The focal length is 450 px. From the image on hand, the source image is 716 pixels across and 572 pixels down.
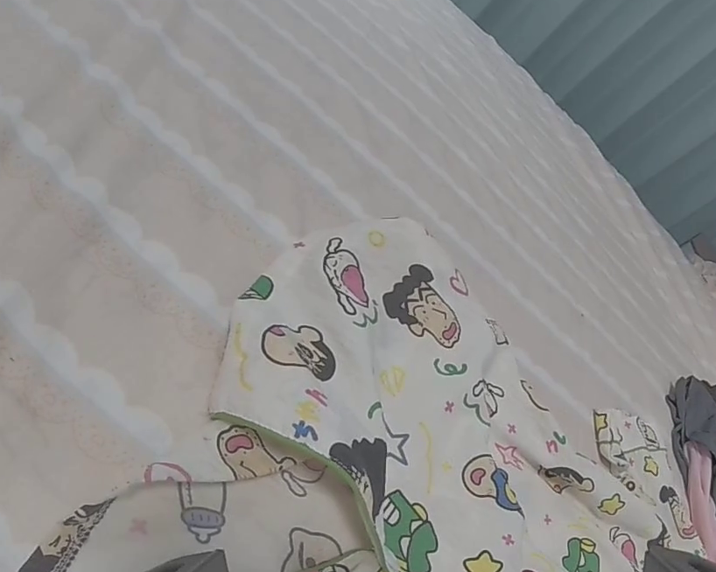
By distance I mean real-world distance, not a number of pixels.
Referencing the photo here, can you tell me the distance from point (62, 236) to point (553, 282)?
47.2 cm

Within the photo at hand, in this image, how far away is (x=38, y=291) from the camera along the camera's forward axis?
0.201 m

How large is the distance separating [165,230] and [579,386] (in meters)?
0.388

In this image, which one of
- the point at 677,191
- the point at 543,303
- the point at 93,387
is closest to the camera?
the point at 93,387

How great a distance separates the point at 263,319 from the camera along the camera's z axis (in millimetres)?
250

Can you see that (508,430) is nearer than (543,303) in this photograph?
Yes

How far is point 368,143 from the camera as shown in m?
0.433

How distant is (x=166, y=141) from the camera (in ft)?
0.975

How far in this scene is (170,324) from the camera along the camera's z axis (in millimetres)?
231

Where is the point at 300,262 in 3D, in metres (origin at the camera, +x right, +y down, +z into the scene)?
(-0.035, -0.014, 0.282)

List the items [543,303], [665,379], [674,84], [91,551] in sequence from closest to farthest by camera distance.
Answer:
[91,551]
[543,303]
[665,379]
[674,84]

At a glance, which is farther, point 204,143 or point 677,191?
point 677,191

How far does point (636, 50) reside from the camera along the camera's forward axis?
3.763ft

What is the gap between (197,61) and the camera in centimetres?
36.2

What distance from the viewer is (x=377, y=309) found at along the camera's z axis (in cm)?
29.0

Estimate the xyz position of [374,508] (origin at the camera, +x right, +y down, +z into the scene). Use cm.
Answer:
(0.6, 10.9, 20.6)

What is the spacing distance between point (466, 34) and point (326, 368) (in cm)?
93.3

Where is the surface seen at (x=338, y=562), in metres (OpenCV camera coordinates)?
(-0.013, 0.128, 0.188)

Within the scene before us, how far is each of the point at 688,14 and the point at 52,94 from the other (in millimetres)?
1537

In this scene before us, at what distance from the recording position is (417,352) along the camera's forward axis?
291mm

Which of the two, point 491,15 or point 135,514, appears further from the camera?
point 491,15

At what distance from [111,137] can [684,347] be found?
33.96 inches

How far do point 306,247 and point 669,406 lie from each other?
0.541 meters
